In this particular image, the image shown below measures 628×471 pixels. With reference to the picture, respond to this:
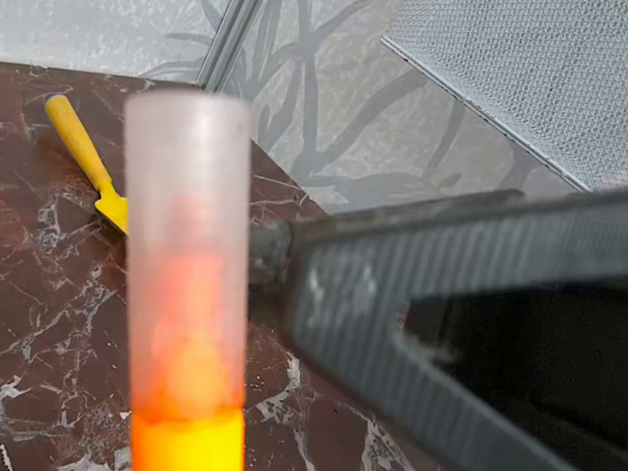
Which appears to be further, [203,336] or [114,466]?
[114,466]

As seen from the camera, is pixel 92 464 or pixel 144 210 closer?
pixel 144 210

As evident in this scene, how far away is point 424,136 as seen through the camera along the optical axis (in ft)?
2.427

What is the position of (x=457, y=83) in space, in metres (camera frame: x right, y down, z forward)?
(0.138, -0.143, 0.607)

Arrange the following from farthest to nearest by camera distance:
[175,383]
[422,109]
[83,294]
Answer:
[422,109]
[83,294]
[175,383]

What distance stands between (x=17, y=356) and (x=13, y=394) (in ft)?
0.088

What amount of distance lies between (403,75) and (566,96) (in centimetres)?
21.0

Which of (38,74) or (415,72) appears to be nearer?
(38,74)

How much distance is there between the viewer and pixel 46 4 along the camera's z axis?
57.9 cm

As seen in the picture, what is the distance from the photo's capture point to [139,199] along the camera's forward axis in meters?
0.058

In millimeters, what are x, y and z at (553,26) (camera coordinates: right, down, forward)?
(222, -185, 605)

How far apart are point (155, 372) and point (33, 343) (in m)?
0.290

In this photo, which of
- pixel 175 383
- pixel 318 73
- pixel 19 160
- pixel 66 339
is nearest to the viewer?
pixel 175 383

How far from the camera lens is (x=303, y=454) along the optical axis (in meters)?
0.369

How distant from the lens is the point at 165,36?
75.7 centimetres

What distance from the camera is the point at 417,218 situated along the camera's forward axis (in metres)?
0.074

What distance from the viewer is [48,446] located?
25.2 centimetres

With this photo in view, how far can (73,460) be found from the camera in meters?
0.256

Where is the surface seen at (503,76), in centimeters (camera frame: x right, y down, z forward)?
(18.1, -14.5, 60.8)

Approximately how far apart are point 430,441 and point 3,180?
0.425 meters

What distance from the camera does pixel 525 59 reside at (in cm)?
60.7

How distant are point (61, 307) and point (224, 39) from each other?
603mm

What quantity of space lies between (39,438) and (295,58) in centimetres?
66.8
